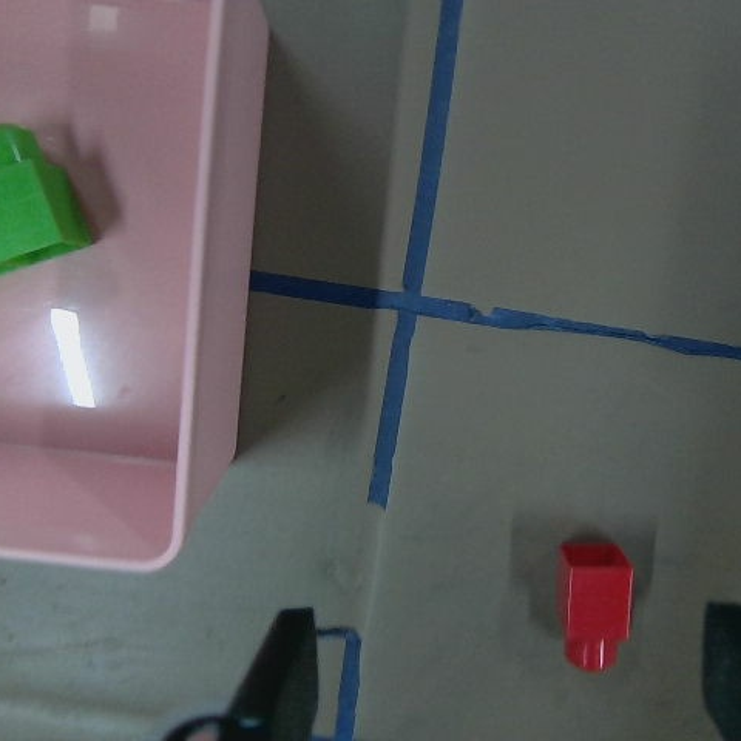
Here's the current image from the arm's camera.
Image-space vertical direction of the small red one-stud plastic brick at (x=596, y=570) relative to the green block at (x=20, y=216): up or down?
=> down
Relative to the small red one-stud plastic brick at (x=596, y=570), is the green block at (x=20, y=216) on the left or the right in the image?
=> left
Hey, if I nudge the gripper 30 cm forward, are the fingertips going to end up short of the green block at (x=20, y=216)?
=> no
